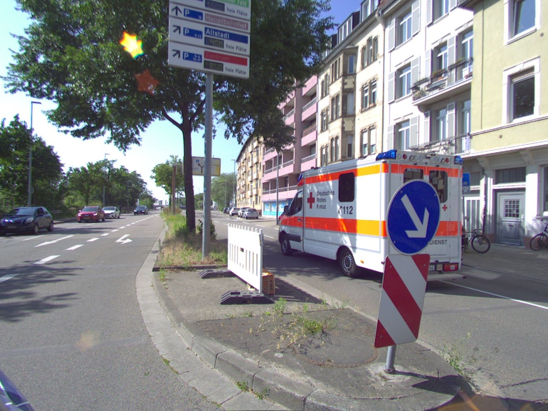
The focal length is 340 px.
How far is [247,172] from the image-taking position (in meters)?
71.9

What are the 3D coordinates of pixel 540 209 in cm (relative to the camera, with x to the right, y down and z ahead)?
(458, 6, 600)

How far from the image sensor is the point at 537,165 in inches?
238

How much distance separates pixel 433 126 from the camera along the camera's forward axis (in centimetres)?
1955

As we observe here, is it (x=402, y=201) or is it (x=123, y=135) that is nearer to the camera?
(x=402, y=201)

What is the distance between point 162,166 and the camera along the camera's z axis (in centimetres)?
5046

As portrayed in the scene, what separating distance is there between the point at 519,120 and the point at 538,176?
32.5ft

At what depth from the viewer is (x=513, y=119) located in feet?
47.7

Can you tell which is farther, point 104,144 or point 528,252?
point 104,144

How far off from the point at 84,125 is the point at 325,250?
1061cm

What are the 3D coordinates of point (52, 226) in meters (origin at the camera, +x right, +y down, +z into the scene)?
(-13.79, 1.27, 20.90)

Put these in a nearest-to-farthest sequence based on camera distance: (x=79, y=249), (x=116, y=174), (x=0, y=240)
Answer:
(x=79, y=249) < (x=0, y=240) < (x=116, y=174)

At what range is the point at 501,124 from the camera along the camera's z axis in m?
14.8

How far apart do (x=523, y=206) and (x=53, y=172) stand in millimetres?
41776

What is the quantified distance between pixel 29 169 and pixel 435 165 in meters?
34.6

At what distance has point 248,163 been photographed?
231ft

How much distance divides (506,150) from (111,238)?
16.3 metres

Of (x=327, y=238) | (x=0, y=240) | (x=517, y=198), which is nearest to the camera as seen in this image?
(x=517, y=198)

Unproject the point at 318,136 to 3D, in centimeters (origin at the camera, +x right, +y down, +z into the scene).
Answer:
(436, -662, 3390)

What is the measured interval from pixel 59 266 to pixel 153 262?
2.32 m

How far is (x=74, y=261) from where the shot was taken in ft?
31.3

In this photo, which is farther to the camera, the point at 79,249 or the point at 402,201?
the point at 79,249

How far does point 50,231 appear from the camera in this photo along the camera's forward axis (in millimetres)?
21492
